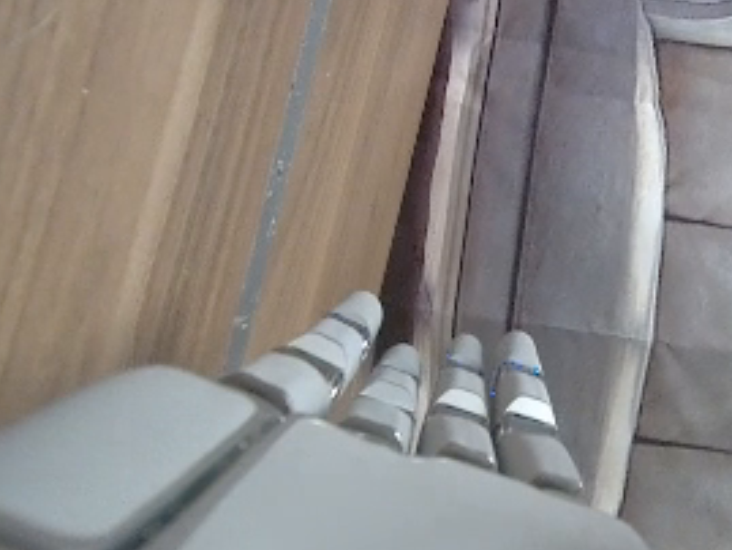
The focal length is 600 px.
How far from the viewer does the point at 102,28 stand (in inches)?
8.42

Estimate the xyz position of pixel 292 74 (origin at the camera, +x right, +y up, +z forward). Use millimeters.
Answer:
(-30, 88, 327)

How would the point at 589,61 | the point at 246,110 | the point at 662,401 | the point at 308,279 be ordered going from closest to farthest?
the point at 246,110, the point at 308,279, the point at 662,401, the point at 589,61

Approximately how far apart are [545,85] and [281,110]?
303 millimetres

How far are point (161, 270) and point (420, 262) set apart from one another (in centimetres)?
29.7

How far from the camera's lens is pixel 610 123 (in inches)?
20.20

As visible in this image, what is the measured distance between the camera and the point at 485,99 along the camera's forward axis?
54.9cm

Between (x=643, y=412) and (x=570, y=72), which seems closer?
(x=643, y=412)

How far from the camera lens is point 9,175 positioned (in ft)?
0.648

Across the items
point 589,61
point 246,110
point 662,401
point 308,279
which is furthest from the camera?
point 589,61

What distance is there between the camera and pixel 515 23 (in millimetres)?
560

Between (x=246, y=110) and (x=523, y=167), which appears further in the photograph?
(x=523, y=167)

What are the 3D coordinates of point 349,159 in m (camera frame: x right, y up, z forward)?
(-0.006, 0.069, 0.423)

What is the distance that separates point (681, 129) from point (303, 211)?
0.350 metres

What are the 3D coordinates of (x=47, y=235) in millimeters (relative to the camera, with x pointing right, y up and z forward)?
(-85, 9, 214)

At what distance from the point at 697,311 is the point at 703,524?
187mm

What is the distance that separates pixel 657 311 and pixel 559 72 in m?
0.222

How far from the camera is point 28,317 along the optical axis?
8.47 inches

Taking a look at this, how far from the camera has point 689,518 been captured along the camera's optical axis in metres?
0.482

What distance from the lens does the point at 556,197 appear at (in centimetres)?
51.1

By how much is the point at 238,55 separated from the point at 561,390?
1.158ft

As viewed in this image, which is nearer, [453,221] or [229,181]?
[229,181]

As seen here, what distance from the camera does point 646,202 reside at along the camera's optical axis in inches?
19.13
